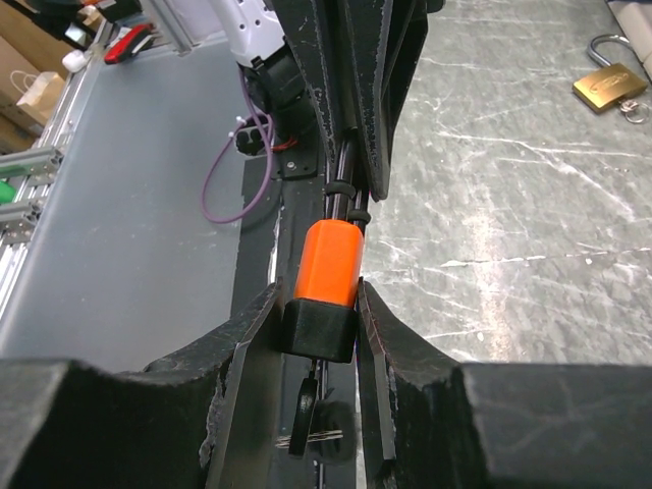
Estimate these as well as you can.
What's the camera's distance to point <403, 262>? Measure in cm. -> 47.6 cm
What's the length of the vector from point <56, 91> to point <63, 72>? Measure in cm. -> 15.0 cm
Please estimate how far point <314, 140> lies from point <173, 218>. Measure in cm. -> 23.9 cm
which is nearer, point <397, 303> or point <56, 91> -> point <397, 303>
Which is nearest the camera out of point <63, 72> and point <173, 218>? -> point <173, 218>
